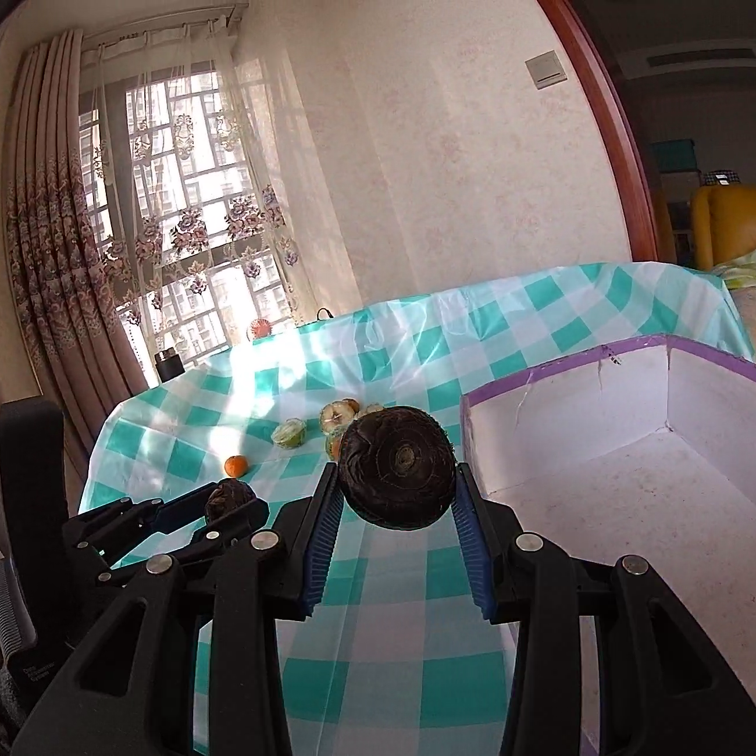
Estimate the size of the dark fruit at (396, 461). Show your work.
True span ~ 4.0 cm
Opposite edges: (396, 406), (396, 529)
Apparent span = 529 - 406 = 123 px
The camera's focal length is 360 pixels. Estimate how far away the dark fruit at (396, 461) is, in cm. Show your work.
Distance = focal length * true span / apparent span = 360 * 4.0 / 123 = 11.7 cm
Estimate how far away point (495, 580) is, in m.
0.068
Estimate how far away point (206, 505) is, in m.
0.189
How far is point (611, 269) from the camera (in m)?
0.466
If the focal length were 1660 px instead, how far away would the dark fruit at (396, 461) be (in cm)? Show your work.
Distance = focal length * true span / apparent span = 1660 * 4.0 / 123 = 54.0 cm
